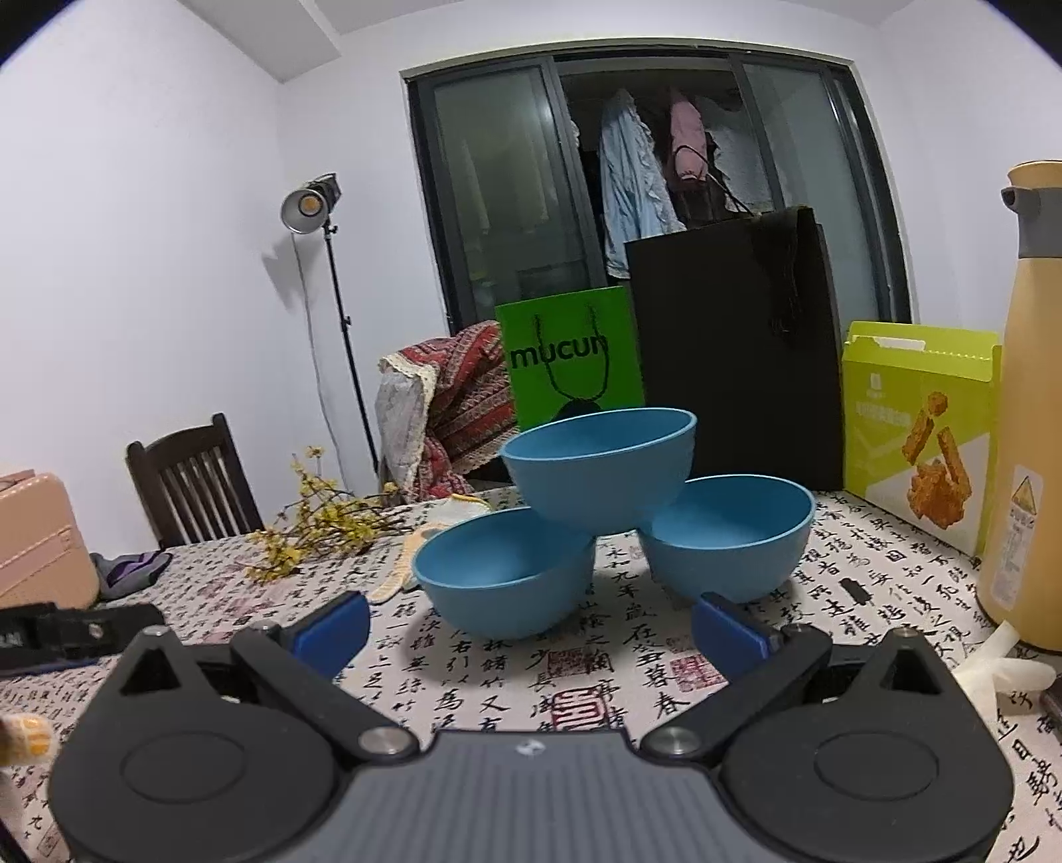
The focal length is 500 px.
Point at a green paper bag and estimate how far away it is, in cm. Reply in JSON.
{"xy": [569, 346], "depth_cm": 62.6}
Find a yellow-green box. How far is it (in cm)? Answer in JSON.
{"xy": [920, 388], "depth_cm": 35.1}
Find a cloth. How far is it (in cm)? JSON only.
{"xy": [639, 208], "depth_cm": 237.7}
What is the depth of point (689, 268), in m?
0.547
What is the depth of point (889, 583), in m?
0.324
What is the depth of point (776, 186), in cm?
186.4
